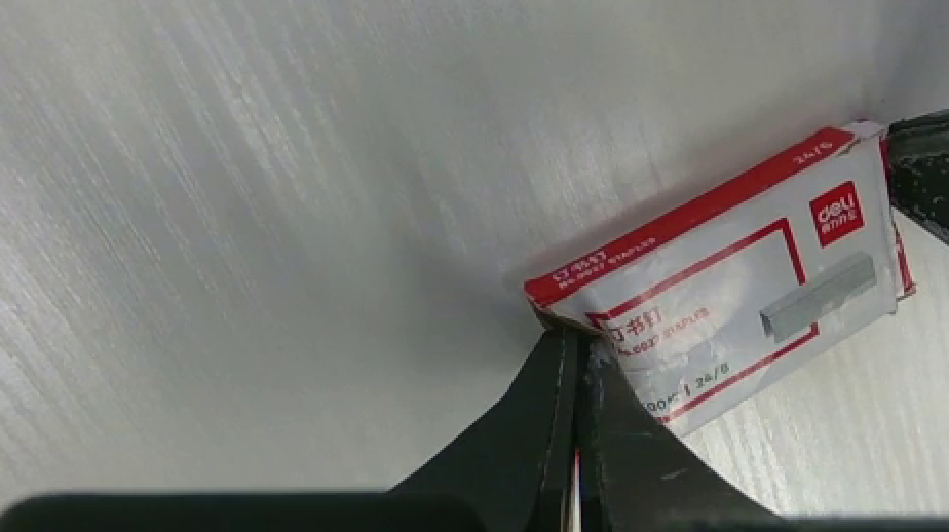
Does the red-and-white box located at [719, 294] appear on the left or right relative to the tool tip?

Right

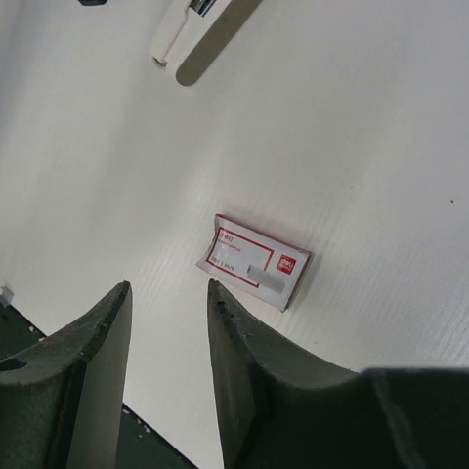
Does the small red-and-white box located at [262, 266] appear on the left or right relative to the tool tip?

Right

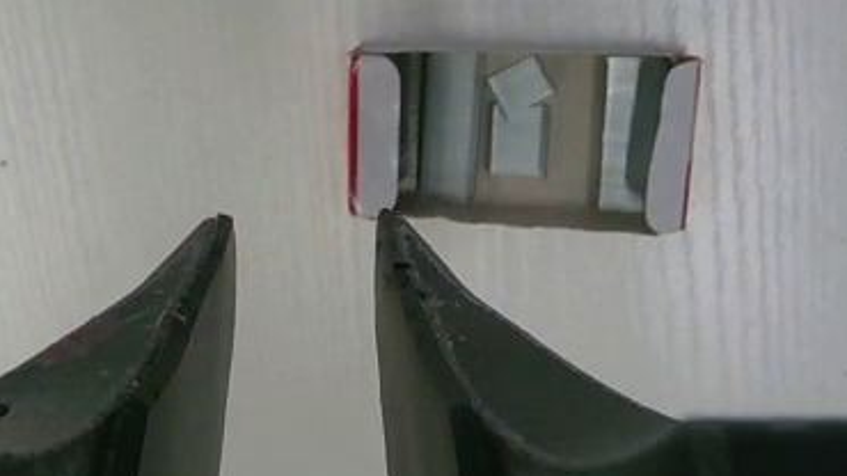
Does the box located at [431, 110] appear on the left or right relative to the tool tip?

Right

